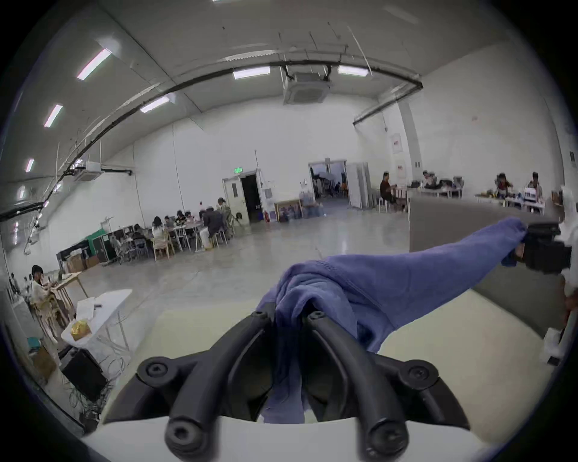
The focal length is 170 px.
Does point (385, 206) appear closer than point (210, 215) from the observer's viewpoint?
No

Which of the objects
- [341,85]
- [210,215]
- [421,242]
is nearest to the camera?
[421,242]

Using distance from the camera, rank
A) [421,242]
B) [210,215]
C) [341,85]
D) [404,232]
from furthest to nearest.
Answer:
[341,85] → [210,215] → [404,232] → [421,242]

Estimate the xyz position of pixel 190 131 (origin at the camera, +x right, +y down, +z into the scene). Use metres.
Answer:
(-4.154, -4.229, 5.649)

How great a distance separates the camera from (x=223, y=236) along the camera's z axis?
16.287 feet

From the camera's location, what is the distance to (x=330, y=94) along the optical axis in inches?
234.87

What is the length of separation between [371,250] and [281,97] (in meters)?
6.978

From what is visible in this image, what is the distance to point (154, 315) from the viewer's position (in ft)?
5.287

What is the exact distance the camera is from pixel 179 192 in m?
6.161

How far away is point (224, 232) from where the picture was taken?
5.247m

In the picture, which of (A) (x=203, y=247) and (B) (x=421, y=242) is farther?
(A) (x=203, y=247)

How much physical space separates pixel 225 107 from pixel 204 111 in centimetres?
95.6

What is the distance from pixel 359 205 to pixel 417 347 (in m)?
6.581

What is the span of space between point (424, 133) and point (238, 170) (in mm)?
8141

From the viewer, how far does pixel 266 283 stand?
226.4 cm

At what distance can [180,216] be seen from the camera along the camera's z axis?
542.6 cm

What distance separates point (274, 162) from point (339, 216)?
131.41 inches

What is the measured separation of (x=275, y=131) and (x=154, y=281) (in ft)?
21.514

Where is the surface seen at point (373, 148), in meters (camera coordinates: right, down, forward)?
(3.963, -3.929, 6.775)

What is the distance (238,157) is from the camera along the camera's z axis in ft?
20.519

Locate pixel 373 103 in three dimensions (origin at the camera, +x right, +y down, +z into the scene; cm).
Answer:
(417.1, -631.9, 620.4)

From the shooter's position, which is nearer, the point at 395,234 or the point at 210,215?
the point at 395,234

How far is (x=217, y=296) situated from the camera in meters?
2.062
